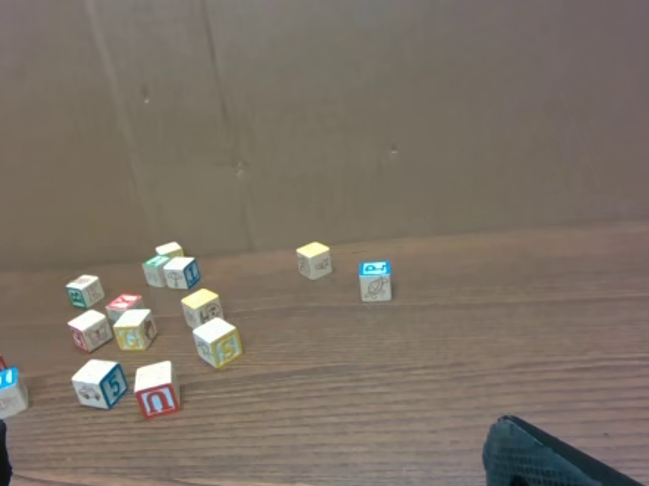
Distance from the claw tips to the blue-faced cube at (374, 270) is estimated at 40.1 centimeters.
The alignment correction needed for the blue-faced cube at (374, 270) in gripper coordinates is 11.4 centimeters to the right and 13.3 centimeters down.
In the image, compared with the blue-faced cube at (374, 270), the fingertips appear lower.
